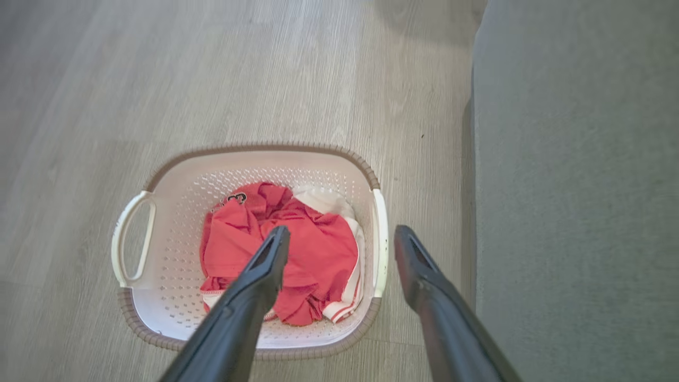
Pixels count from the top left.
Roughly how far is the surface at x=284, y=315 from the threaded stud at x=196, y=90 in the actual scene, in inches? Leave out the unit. not found
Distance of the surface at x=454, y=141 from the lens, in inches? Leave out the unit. 18.8
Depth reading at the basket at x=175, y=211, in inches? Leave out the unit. 14.4
